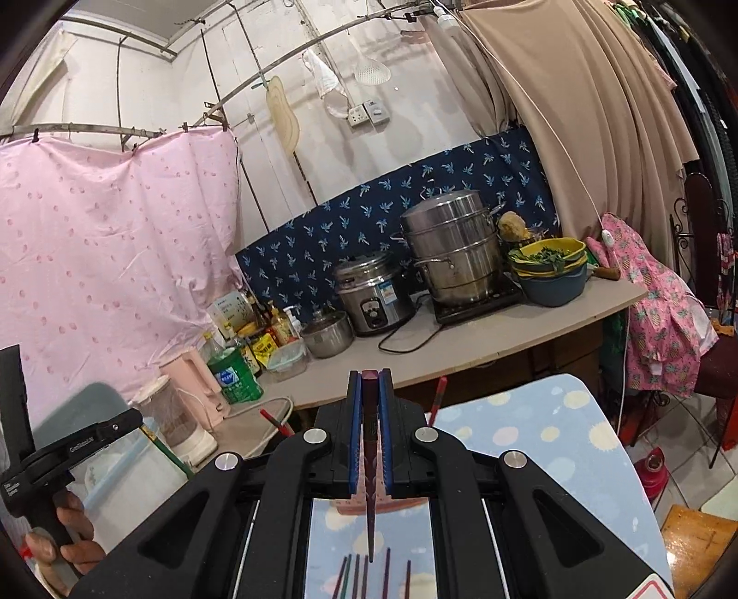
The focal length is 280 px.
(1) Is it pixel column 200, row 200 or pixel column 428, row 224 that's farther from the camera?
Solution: pixel column 200, row 200
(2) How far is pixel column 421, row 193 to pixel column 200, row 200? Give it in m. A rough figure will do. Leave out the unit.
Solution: 0.94
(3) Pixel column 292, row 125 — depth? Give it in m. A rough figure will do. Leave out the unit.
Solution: 0.88
